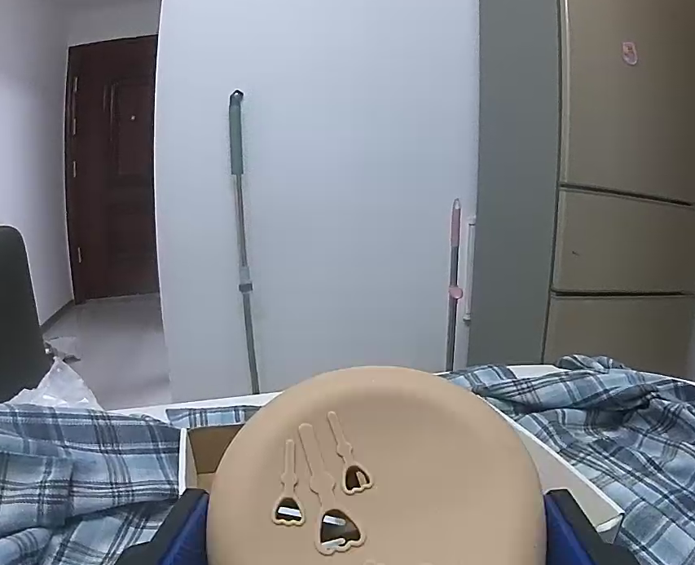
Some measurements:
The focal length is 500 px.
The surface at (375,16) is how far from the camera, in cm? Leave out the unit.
134.6
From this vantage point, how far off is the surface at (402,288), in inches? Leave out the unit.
59.9
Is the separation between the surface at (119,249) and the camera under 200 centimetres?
nope
